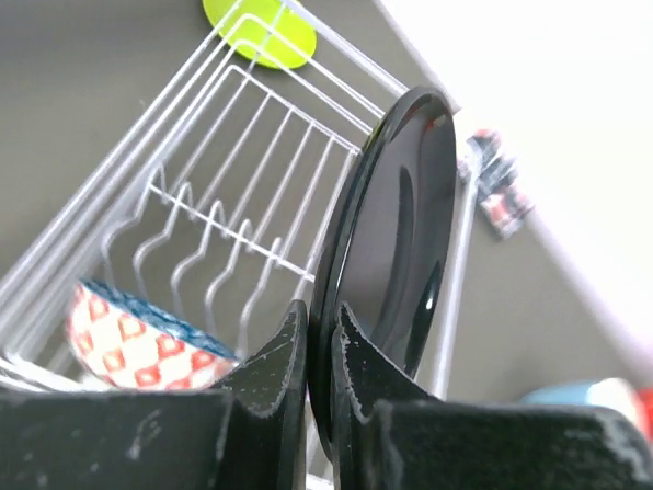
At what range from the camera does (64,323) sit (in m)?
0.332

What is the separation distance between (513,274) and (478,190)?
14.1 centimetres

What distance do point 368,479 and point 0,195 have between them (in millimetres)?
405

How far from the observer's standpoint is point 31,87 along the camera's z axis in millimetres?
381

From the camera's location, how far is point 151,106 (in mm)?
428

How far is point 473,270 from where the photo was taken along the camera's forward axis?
609 millimetres

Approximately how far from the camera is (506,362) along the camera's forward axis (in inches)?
22.73

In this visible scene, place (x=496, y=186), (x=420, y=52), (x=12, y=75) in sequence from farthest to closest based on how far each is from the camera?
(x=420, y=52) → (x=496, y=186) → (x=12, y=75)

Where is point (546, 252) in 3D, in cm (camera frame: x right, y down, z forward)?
(37.7, 1.3, 72.6)

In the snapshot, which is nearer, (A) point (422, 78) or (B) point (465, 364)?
(B) point (465, 364)

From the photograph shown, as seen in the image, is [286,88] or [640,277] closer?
[286,88]

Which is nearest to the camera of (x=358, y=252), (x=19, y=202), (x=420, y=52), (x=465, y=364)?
(x=358, y=252)

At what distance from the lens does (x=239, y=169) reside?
462 millimetres

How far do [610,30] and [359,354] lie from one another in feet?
2.156

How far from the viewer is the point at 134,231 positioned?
38.2cm

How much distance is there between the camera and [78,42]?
1.375 feet

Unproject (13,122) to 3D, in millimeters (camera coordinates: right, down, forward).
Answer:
(-264, -104, 364)

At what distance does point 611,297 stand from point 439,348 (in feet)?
1.394

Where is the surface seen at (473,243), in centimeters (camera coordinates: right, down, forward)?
(21.8, -0.2, 63.1)

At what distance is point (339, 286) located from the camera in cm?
12.1

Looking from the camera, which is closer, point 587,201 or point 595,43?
point 595,43

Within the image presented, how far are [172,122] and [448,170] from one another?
1.063ft

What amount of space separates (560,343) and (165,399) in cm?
74.2
